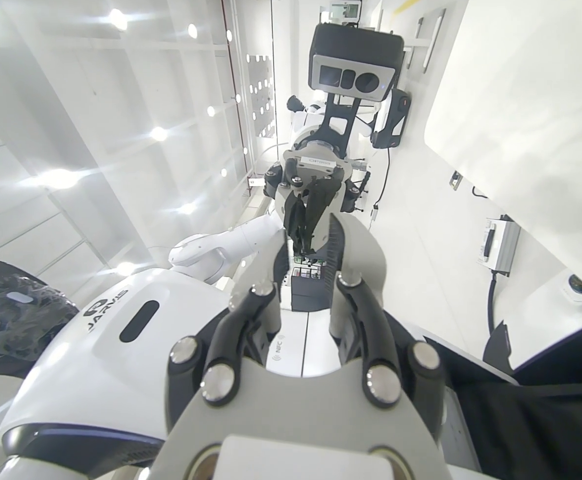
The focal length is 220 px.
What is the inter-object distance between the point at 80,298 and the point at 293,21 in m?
7.843

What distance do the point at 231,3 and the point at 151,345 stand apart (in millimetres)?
8481

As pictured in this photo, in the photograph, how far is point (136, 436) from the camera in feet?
1.036

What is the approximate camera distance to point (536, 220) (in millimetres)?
233

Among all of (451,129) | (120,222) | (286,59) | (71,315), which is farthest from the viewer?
(286,59)

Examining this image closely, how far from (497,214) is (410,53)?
2.685 meters

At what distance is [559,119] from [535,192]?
0.080m

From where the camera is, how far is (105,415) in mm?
306

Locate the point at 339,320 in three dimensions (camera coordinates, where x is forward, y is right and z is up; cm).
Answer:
(8.7, 1.9, -3.2)

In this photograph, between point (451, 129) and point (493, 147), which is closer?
point (493, 147)

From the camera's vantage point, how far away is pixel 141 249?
15.918 feet

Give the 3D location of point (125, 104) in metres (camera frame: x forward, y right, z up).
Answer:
(4.168, -3.079, 2.562)

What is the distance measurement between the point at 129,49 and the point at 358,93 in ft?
19.448

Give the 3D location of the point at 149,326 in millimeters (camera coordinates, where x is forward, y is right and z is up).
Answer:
(370, -222, -135)

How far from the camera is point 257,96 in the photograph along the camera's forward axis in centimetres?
673.4

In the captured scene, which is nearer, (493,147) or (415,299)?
(493,147)

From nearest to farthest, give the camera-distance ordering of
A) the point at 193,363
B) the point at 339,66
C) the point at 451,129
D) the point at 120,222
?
the point at 193,363 < the point at 339,66 < the point at 451,129 < the point at 120,222

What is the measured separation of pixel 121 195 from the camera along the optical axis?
4302 mm

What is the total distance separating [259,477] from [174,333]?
37.9 cm

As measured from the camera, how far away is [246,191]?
7.431 meters

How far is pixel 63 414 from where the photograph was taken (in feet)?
0.992

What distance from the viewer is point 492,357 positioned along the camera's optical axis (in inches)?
25.55

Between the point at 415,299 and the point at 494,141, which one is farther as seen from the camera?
the point at 415,299
